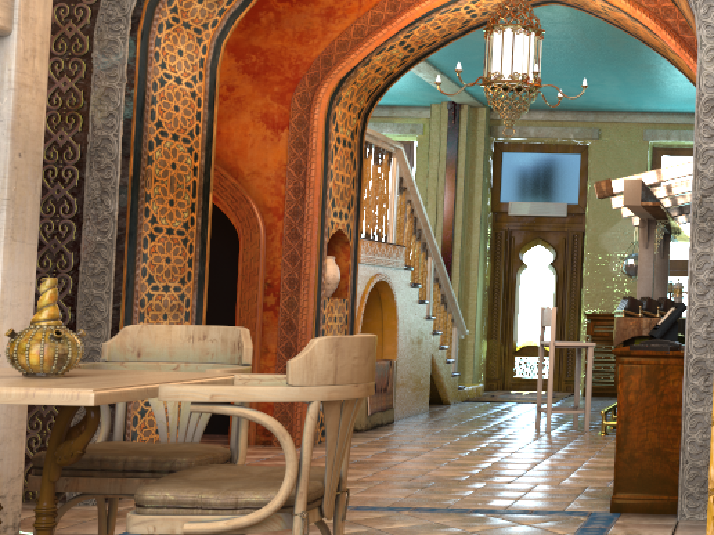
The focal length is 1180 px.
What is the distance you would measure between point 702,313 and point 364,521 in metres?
2.34

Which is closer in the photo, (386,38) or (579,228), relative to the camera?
(386,38)

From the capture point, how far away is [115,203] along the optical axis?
829 cm

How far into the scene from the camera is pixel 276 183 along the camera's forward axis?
1154 cm

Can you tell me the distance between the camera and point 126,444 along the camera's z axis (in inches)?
217

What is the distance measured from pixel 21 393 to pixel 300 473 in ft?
2.75

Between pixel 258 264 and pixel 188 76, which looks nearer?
pixel 188 76

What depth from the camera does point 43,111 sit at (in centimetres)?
640

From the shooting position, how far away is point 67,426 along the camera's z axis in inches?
175

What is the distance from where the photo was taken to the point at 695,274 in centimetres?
708

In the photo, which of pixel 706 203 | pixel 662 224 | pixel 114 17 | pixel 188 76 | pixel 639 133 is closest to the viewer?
pixel 706 203

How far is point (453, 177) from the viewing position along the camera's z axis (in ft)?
60.5

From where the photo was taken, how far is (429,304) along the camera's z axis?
15247mm

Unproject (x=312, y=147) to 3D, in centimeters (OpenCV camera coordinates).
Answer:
(-37, -108, 1136)

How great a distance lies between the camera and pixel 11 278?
6.22m

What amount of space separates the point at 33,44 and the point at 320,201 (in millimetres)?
5273

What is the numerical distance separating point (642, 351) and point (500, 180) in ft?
38.7

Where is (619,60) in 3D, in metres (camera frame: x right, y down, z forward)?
(3.10, -2.60, 14.53)

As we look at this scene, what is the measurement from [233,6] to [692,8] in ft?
11.5

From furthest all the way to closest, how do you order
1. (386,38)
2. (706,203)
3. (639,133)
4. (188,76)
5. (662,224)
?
(639,133)
(662,224)
(386,38)
(188,76)
(706,203)

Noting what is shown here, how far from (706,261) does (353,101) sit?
18.2 feet

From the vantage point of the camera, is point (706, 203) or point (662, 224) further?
point (662, 224)

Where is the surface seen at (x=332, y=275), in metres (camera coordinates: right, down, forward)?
(-0.19, 0.08, 11.83)
